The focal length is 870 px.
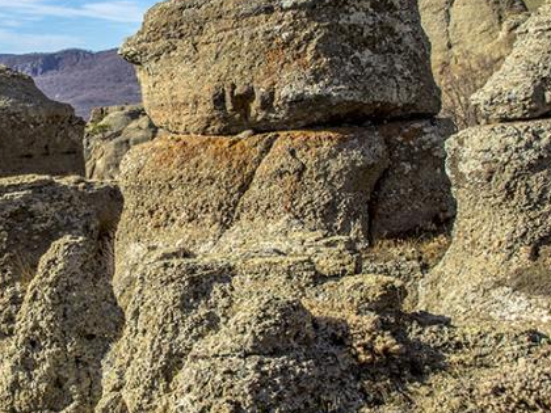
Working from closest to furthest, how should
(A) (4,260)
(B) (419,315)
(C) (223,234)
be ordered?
(B) (419,315), (A) (4,260), (C) (223,234)

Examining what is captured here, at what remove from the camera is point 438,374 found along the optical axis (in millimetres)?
5425

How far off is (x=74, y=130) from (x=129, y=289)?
9032mm

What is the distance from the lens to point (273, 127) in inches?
384

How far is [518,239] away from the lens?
7832 millimetres

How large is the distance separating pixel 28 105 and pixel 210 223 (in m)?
6.91

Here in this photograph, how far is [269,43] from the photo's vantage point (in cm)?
966

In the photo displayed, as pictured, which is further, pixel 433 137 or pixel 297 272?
pixel 433 137

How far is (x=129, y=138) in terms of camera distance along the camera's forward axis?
2385cm

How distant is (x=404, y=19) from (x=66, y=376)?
5605mm

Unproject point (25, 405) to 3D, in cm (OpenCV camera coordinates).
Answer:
(-199, 160, 686)

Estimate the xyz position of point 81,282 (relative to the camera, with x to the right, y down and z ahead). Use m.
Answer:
(-1.57, 0.62, 6.99)

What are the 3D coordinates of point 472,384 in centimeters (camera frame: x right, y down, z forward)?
(110, 101, 528)

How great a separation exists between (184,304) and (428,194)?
473cm

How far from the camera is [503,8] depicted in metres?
27.5

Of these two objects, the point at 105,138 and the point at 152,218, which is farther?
the point at 105,138

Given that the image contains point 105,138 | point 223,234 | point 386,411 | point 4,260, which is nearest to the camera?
point 386,411

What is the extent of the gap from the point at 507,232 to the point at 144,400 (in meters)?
3.68

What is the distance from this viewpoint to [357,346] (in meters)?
5.42

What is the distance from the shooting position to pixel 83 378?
6880mm

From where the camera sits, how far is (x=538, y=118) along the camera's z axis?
26.3ft

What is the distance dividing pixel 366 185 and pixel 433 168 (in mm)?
816

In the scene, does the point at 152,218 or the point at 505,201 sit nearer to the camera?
the point at 505,201
